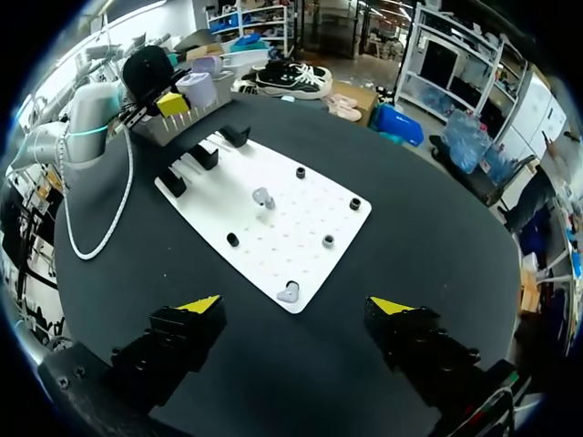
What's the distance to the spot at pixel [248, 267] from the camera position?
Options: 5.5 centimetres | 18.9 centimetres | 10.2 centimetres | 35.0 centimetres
18.9 centimetres
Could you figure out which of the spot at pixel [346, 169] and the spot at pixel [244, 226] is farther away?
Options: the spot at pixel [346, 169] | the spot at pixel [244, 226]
the spot at pixel [346, 169]
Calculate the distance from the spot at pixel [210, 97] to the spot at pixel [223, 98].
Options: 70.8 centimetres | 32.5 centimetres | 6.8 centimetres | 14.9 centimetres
32.5 centimetres
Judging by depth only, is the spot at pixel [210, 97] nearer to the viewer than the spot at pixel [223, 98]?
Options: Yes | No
Yes
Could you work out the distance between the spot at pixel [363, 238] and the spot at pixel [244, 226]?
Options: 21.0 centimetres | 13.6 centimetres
13.6 centimetres
